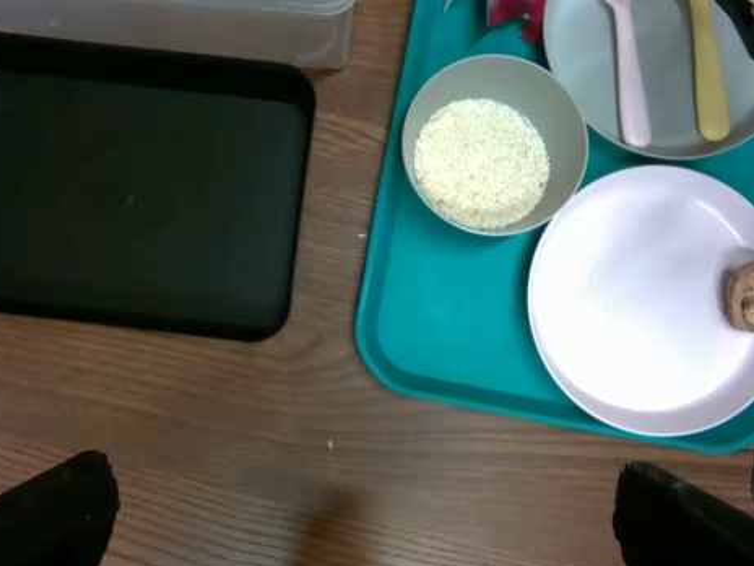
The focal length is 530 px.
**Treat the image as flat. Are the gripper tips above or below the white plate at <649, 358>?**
Below.

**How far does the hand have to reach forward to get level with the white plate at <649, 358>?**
247 millimetres.

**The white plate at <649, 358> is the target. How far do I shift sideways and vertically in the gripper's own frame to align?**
202 millimetres right, then 135 millimetres down.

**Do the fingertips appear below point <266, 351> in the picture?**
Yes.

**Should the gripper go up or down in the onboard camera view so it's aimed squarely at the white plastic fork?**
Up.

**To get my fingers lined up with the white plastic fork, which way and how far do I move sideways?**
196 millimetres right.

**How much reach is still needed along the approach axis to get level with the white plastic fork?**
330 millimetres.

